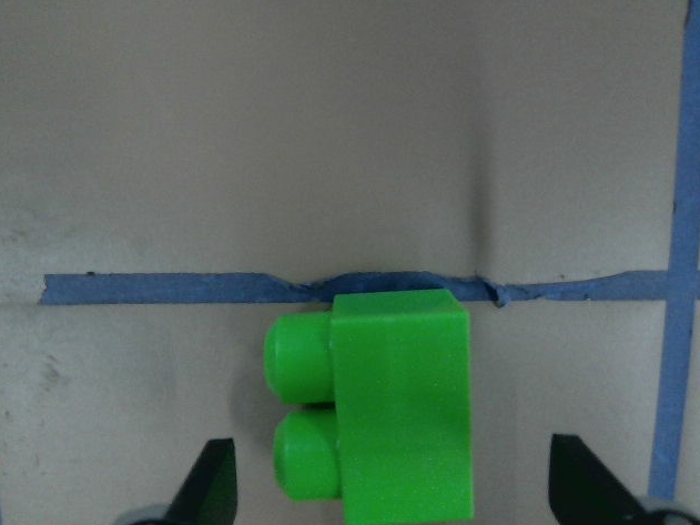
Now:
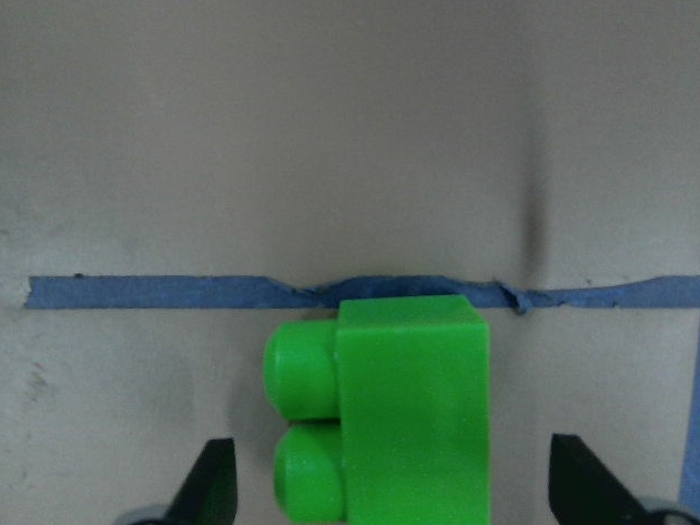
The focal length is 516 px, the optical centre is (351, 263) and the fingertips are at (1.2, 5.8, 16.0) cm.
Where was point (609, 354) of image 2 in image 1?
[582, 343]
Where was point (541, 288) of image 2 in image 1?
[520, 282]
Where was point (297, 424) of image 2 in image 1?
[295, 409]
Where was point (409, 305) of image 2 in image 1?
[398, 299]
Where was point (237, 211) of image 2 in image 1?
[239, 213]
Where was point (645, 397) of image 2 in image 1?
[616, 383]
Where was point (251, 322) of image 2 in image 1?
[252, 315]
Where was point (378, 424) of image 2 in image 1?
[370, 407]
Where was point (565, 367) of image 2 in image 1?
[541, 355]
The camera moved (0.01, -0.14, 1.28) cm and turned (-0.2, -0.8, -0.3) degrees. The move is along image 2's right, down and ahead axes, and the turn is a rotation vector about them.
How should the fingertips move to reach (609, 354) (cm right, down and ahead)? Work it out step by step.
Same point in image 1: (582, 343)
Lens distortion: small
Without the rotation = (582, 343) rotated by (0.2, 0.8, 0.3) degrees = (590, 343)
Disparity in x = 590 - 609 = -19 px
Pixels from centre = 590 - 351 = 239 px
Depth = (focal length * move right - pixels from centre * move ahead) / disparity = (516 * 0.01 - 239 * 1.28) / (-19) = (5.16 - 305.92) / (-19) = -300.76 / (-19) = 15.8 cm
Right of the camera = (x - centre x) * depth / focal length = (609 - 351) * 15.8 / 516 = 7.9 cm
Down from the camera = (y - centre y) * depth / focal length = (354 - 263) * 15.8 / 516 = 2.8 cm
Offset = (right, down, depth) - fingertips = (7.9, 2.8, 15.8) - (1.2, 5.8, 16.0) = (6.7, -3.0, -0.2) cm
Between the fingers? no
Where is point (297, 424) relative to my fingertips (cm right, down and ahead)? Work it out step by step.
Same point in image 1: (295, 409)
Lens distortion: small
Without the rotation = (295, 409) rotated by (0.2, 0.8, 0.3) degrees = (302, 407)
Disparity in y = 407 - 424 = -17 px
Pixels from centre = 407 - 263 = 144 px
Depth = (focal length * move down - pixels from centre * move ahead) / disparity = (516 * (-0.14) - 144 * 1.28) / (-17) = (-72.24 - 184.32) / (-17) = -256.56 / (-17) = 15.1 cm
Right of the camera = (x - centre x) * depth / focal length = (297 - 351) * 15.1 / 516 = -1.6 cm
Down from the camera = (y - centre y) * depth / focal length = (424 - 263) * 15.1 / 516 = 4.7 cm
Offset = (right, down, depth) - fingertips = (-1.6, 4.7, 15.1) - (1.2, 5.8, 16.0) = (-2.8, -1.1, -0.9) cm
Between the fingers? maybe
